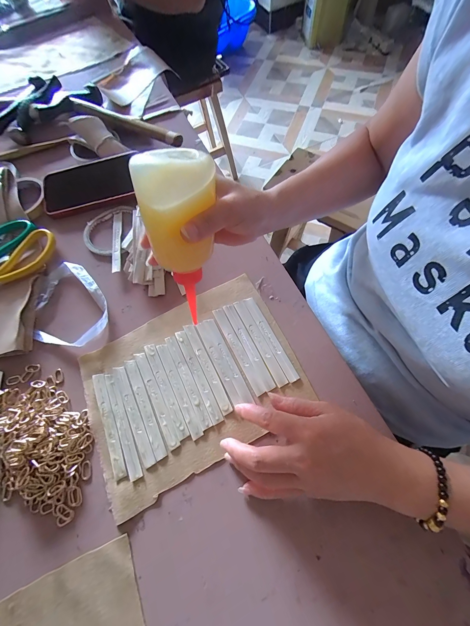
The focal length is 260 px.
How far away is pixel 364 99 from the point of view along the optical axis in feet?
4.87

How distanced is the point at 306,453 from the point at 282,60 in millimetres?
2258

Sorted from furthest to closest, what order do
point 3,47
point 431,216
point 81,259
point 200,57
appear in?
point 200,57
point 3,47
point 81,259
point 431,216

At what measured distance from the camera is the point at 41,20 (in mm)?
634

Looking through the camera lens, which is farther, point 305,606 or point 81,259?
point 81,259

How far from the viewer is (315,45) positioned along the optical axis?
1596 mm

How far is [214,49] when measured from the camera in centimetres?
89.6

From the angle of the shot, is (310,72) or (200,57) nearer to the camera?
(200,57)

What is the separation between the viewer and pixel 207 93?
0.96 meters

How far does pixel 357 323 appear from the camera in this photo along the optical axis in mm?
310

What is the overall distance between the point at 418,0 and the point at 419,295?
2158mm

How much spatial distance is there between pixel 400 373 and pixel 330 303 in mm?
113

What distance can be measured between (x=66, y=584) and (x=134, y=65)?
850 millimetres

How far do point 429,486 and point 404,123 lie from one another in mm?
340

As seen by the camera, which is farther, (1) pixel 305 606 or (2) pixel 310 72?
(2) pixel 310 72

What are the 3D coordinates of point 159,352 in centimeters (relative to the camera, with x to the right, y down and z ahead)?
(-9.2, 4.8, 31.8)

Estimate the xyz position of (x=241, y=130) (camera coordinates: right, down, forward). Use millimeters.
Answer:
(34, -1026, 1462)

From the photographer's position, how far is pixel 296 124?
1452 mm

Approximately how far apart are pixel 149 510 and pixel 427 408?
0.31m

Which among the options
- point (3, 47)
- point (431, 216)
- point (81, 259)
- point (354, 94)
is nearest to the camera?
point (431, 216)

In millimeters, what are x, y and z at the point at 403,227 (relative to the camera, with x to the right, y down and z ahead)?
(144, -73, 223)

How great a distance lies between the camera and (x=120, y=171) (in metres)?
0.44

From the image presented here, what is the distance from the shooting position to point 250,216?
0.25 m
